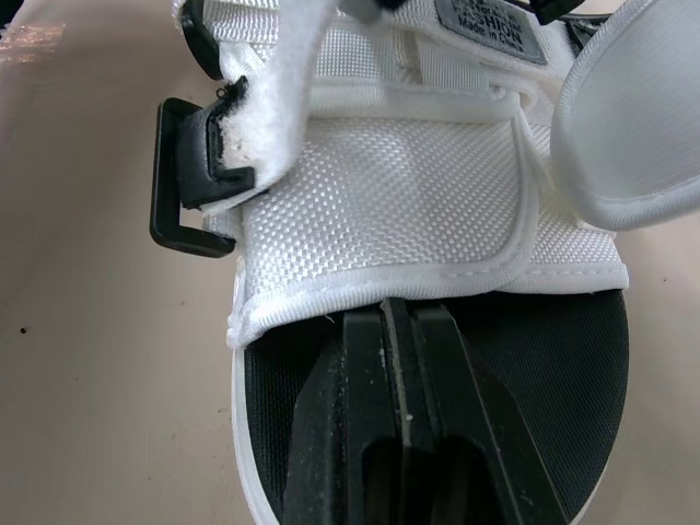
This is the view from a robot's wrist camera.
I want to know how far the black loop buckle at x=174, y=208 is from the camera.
Approximately 7.9 cm.
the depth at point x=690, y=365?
Roughly 12.3 cm from the viewpoint.
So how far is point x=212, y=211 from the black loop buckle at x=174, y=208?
Around 0.7 cm.
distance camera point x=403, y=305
It's 7.4 cm away.
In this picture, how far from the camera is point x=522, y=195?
It's 9.9 cm away.
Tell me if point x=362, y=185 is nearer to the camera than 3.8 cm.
no
